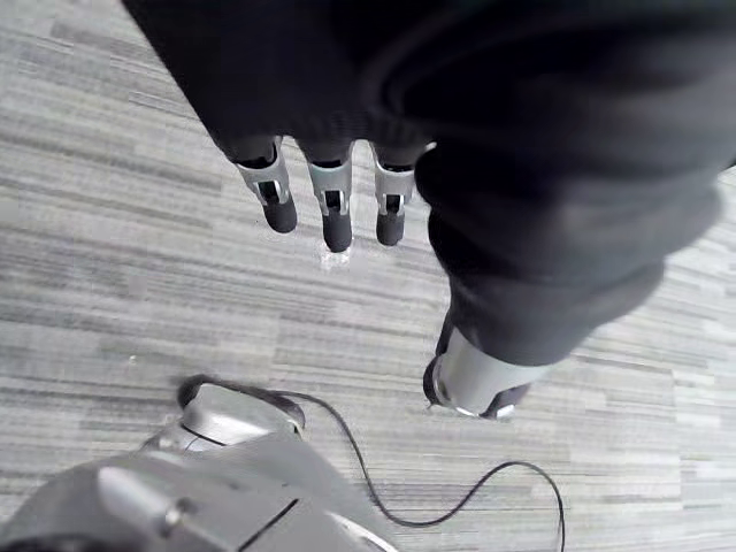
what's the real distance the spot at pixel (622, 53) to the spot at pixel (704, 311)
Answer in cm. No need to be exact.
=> Approximately 116cm.
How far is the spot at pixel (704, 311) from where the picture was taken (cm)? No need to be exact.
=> Approximately 88cm.
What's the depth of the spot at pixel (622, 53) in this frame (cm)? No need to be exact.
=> Approximately 5cm.
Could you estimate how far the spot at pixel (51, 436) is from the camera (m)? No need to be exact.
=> Approximately 0.48m.
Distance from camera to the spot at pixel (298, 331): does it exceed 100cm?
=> No.
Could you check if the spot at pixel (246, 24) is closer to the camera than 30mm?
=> No.
